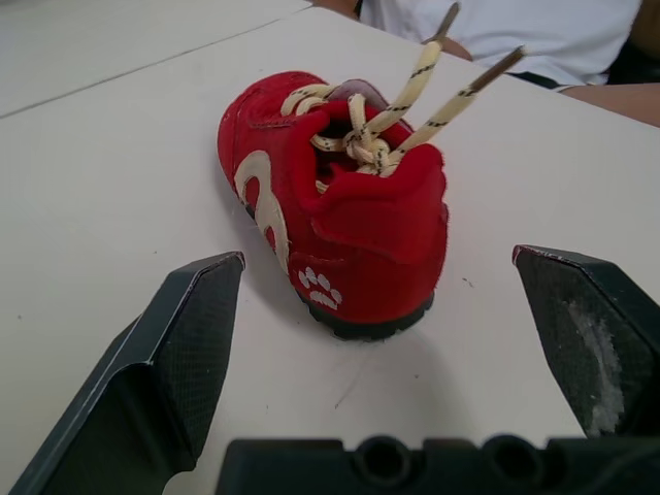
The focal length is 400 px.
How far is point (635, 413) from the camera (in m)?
0.06
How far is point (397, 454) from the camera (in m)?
0.06
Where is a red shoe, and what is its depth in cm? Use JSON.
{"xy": [349, 211], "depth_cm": 11.5}
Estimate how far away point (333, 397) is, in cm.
14.5
